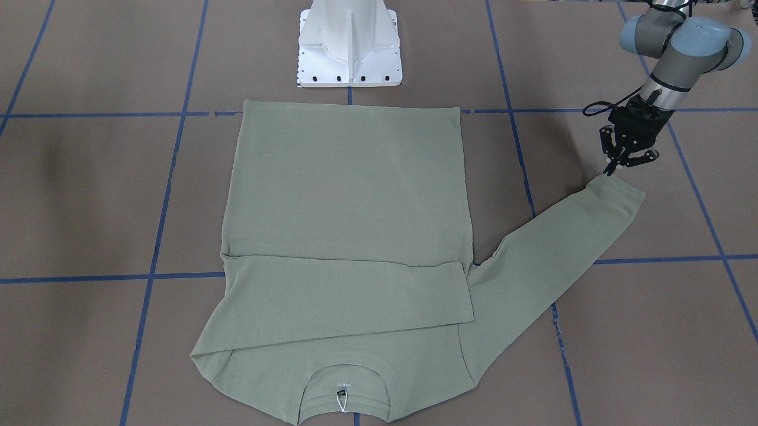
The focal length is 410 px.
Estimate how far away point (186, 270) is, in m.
0.818
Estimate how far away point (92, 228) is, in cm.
84.5
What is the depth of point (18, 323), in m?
0.756
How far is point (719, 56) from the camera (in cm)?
72.0
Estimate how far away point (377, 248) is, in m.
0.852
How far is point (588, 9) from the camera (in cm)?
119.4
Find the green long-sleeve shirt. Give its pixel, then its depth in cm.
(355, 293), 80.8 cm
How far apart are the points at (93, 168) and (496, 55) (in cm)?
102.1
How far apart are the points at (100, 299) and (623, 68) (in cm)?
135.6
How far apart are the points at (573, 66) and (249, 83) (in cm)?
84.9
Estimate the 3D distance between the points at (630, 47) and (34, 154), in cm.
133.4
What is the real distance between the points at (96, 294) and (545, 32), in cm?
125.6
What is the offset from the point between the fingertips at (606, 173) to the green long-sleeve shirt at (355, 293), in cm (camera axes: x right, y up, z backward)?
-56.4, -25.1, 12.5
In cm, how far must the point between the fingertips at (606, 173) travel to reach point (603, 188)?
3.4
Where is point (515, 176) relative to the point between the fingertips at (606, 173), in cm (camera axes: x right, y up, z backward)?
-20.3, -0.4, -1.1
